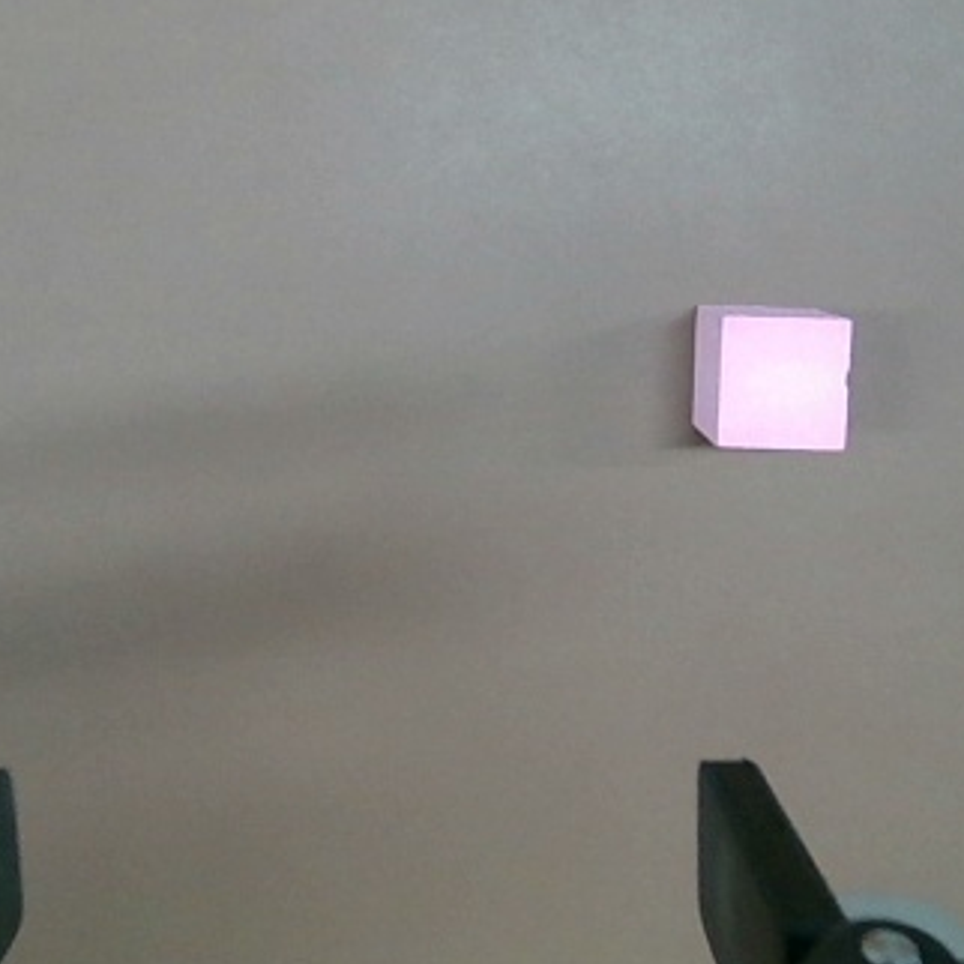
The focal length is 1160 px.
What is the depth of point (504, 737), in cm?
61.5
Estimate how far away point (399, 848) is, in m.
0.624
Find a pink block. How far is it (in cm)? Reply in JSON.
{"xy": [773, 366], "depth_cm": 53.0}
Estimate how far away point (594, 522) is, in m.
0.600
